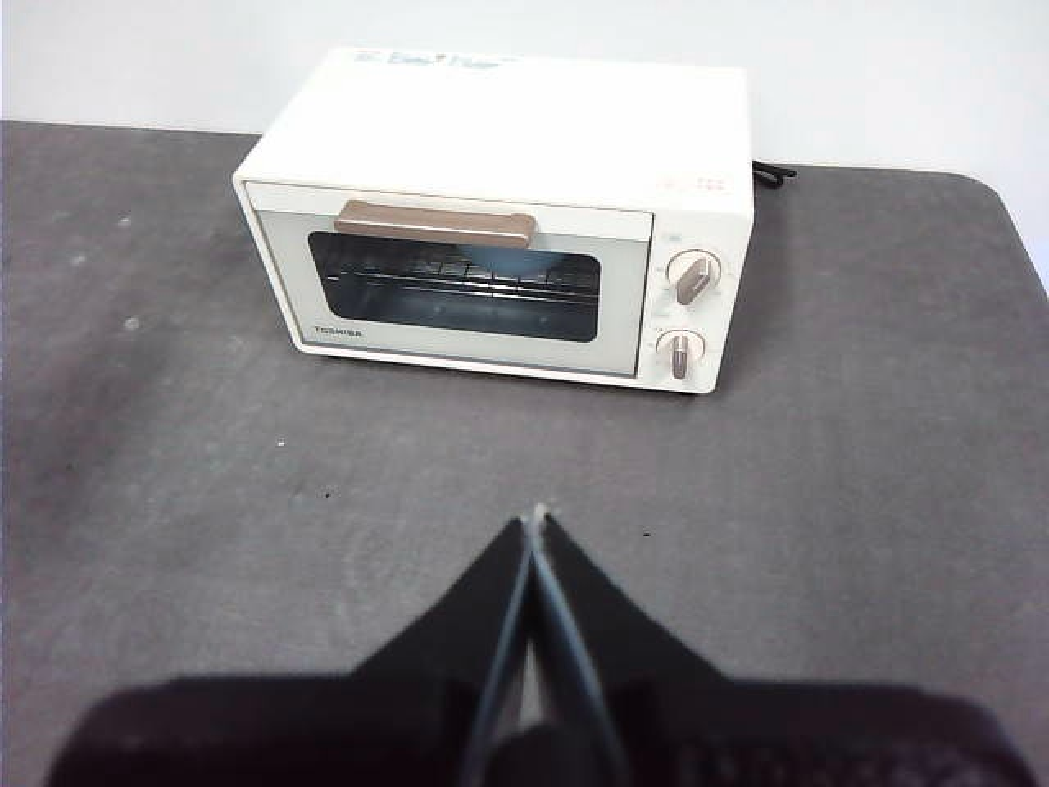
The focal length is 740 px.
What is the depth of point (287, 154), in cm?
52.7
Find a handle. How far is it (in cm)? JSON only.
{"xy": [508, 230], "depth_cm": 48.7}
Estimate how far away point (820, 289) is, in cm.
73.0
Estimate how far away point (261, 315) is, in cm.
70.8
